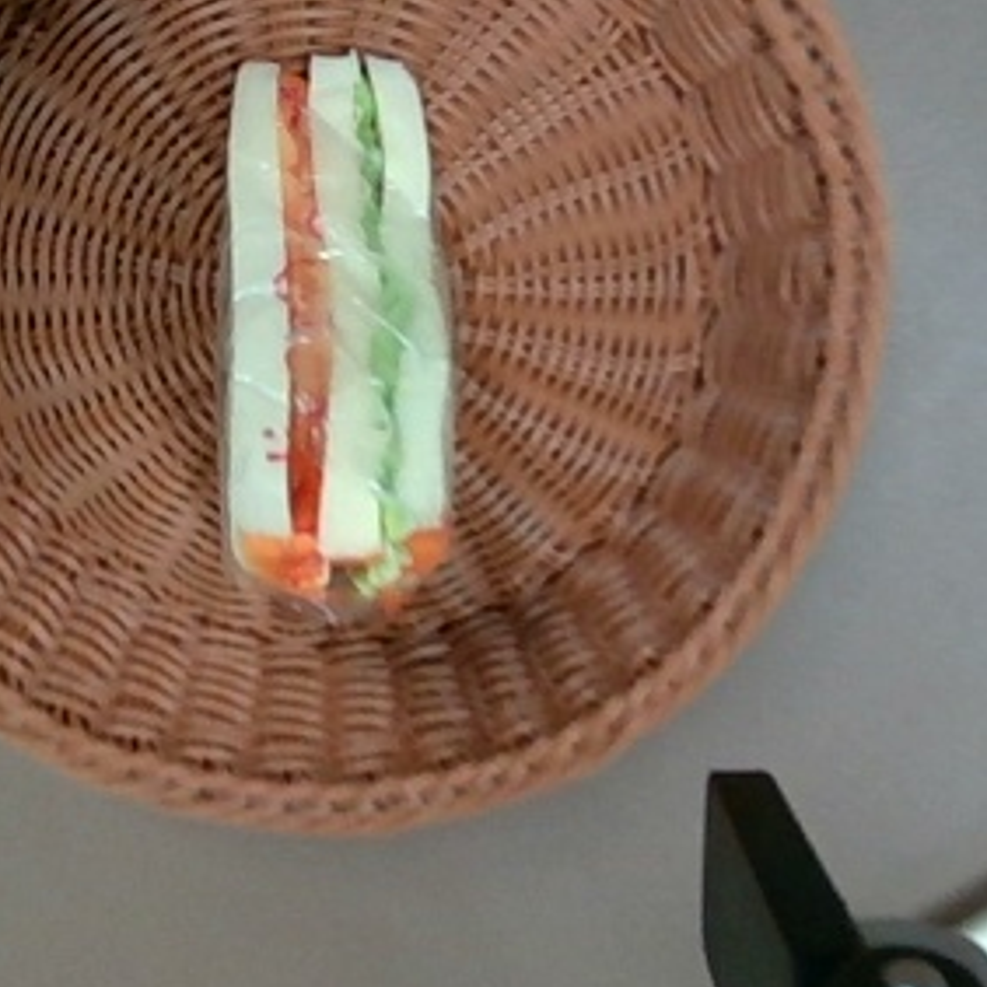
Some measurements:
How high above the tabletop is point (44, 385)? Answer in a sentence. It's 17 mm up.
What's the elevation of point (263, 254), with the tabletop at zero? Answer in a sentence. It's 79 mm up.
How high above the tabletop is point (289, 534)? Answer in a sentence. Its height is 127 mm.
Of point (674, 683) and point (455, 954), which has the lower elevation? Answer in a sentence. It's point (455, 954).
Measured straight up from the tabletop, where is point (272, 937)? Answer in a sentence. It's 0 mm up.
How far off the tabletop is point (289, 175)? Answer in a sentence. Its height is 60 mm.
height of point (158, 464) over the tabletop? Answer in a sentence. It's 20 mm up.
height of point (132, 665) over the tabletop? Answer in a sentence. Its height is 33 mm.
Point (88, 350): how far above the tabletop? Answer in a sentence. It's 18 mm up.
